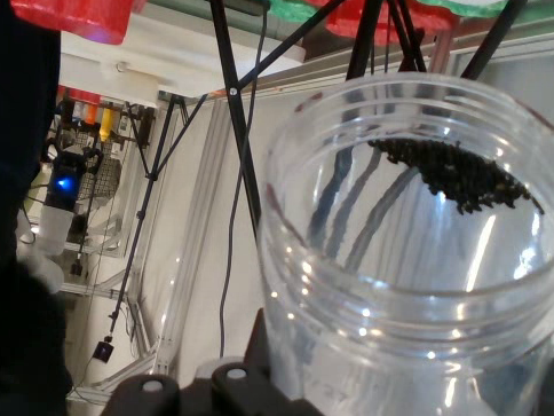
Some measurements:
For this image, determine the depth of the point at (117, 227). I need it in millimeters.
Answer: 4645 mm.
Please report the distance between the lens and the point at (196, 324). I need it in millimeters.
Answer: 2743 mm.
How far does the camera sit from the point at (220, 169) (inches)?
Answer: 112.9 in.
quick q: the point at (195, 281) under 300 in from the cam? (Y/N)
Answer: Y.
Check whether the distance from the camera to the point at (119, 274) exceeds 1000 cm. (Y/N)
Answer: N.
